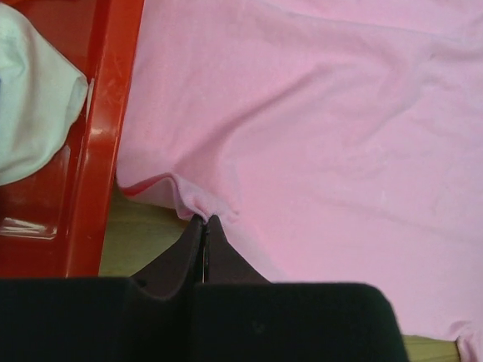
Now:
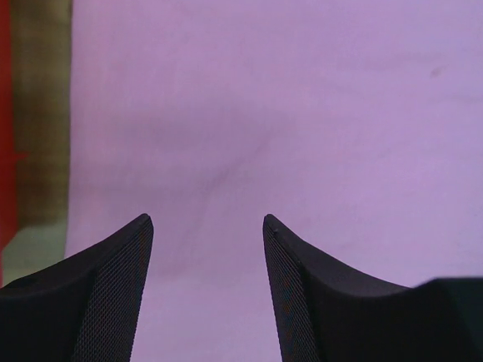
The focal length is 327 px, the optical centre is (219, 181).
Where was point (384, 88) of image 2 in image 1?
[388, 133]
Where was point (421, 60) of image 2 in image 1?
[413, 114]
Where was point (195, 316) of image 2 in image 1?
hidden
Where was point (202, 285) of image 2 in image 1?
hidden
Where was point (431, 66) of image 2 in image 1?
[419, 120]
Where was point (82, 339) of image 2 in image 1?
on the gripper
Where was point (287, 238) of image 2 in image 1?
on the gripper
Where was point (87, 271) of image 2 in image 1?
on the gripper
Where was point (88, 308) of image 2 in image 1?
on the gripper
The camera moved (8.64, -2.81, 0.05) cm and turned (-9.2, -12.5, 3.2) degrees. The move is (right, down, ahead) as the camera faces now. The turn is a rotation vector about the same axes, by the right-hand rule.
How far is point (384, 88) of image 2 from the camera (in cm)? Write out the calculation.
In image 1: (388, 133)
Lens distortion: small
Without the rotation = (388, 133) rotated by (9.2, 12.5, -3.2) degrees = (497, 51)
Disparity in x = 497 - 384 = 113 px
Pixels from centre = 497 - 219 = 278 px
Depth = (focal length * move right - pixels from centre * move ahead) / disparity = (327 * 8.64 - 278 * 0.05) / 113 = (2825.28 - 13.9) / 113 = 2811.38 / 113 = 24.9 cm
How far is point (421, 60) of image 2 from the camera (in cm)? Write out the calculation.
In image 1: (413, 114)
Lens distortion: small
Without the rotation = (413, 114) rotated by (9.2, 12.5, -3.2) degrees = (535, 22)
Disparity in x = 535 - 421 = 114 px
Pixels from centre = 535 - 219 = 316 px
Depth = (focal length * move right - pixels from centre * move ahead) / disparity = (327 * 8.64 - 316 * 0.05) / 114 = (2825.28 - 15.8) / 114 = 2809.48 / 114 = 24.6 cm
